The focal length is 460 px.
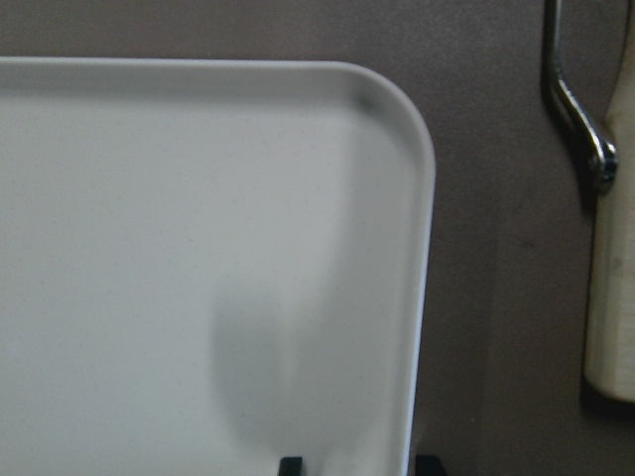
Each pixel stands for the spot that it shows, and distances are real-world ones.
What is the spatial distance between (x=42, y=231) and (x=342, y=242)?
0.387 ft

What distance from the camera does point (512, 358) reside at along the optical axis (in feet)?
0.461

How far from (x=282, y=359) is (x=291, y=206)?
0.170 feet

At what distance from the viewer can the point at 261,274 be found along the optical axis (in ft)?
0.518

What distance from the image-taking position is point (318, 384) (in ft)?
0.500

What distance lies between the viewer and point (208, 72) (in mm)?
164

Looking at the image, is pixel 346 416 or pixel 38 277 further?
pixel 38 277

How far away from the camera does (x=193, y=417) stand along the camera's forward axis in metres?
0.161

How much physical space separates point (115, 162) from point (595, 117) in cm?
16.2

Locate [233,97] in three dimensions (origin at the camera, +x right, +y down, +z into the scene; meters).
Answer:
(-0.030, -0.049, 0.162)

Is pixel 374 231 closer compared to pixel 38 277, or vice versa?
pixel 374 231

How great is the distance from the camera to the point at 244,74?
0.528 ft

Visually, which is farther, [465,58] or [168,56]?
[168,56]

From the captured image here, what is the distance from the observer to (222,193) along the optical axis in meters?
0.162

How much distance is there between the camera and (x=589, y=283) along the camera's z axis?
0.135 m

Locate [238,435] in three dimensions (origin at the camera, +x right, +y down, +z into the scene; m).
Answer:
(-0.028, 0.069, 0.158)

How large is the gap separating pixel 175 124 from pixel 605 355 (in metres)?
0.155

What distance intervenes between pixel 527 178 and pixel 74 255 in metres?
0.162

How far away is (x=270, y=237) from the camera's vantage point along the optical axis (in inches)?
6.21

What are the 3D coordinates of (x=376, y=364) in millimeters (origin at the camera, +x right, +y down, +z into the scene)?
(19, 42, 149)

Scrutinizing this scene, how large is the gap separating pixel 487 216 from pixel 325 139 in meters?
0.058
